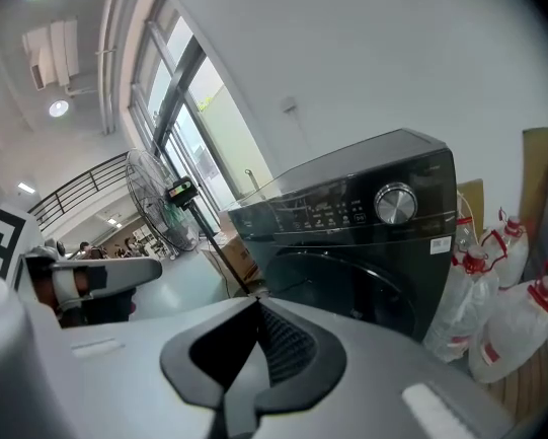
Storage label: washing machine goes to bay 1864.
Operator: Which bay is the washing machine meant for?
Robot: The washing machine is meant for bay 1864.
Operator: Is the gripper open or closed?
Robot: The gripper looks closed, with its dark fingertips close together.
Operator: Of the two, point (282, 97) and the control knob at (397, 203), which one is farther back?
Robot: point (282, 97)
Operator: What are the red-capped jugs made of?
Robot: Clear plastic
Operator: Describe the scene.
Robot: A gripper points toward a dark front-loading washing machine beside a plain wall, with clear plastic jugs with red caps to its right. On the left are a large fan, tall windows and a railing on an upper level. The view is tilted, and the room looks like a bright, high-ceilinged indoor space.
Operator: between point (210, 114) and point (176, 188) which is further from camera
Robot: point (210, 114)
